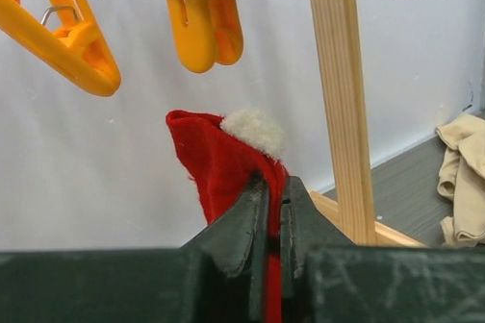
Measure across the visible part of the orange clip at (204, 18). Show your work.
Physical span ≈ 2.2 cm
Endpoints: (171, 25), (237, 12)
Apparent span = √((237 - 171)² + (25 - 12)²) = 67 px
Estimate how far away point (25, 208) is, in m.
0.499
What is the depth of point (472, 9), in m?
0.758
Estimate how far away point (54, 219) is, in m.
0.521
